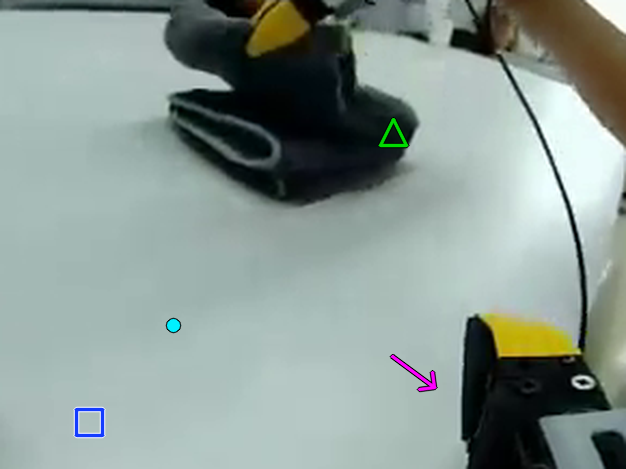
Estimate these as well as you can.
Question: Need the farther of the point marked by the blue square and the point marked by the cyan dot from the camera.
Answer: The point marked by the cyan dot

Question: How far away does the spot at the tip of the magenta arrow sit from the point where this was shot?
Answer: About 0.188 m

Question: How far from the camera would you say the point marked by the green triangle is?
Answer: About 0.379 m

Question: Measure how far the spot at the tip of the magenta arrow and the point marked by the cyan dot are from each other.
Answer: About 0.115 m

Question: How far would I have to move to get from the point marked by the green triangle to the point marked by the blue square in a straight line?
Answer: About 0.320 m

